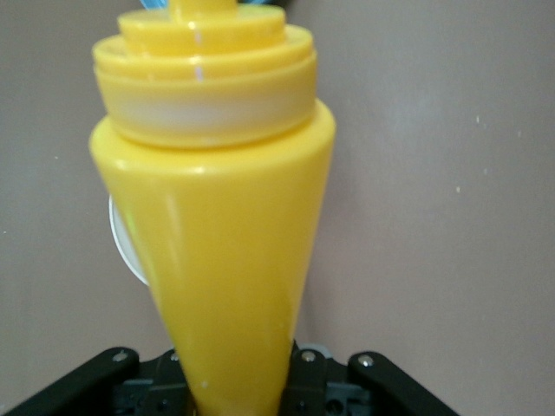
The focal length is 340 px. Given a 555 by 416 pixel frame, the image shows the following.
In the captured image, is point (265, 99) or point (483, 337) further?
point (483, 337)

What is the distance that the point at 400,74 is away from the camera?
0.959 ft

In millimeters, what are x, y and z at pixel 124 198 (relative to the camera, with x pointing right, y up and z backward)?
(-34, 2, -74)

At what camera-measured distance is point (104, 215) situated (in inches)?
14.16

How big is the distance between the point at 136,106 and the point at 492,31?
318 millimetres

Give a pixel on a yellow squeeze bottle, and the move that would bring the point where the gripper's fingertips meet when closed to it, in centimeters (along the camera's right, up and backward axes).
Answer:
(218,216), offset (-0.2, 5.8, 9.4)

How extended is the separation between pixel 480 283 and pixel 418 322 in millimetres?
54

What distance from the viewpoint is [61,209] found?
1.246 feet

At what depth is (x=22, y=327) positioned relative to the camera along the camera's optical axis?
36.5 centimetres

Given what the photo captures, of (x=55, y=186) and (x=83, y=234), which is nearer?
(x=83, y=234)

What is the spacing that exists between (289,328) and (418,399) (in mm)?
41

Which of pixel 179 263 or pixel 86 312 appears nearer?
pixel 179 263

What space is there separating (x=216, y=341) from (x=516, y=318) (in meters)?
0.24

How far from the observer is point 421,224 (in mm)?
265

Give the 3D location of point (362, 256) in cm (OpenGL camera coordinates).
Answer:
(6.7, -3.9, -27.3)

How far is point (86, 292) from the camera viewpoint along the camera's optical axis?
348 millimetres

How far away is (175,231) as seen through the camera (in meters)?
0.07

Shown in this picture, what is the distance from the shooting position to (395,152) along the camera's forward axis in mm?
281
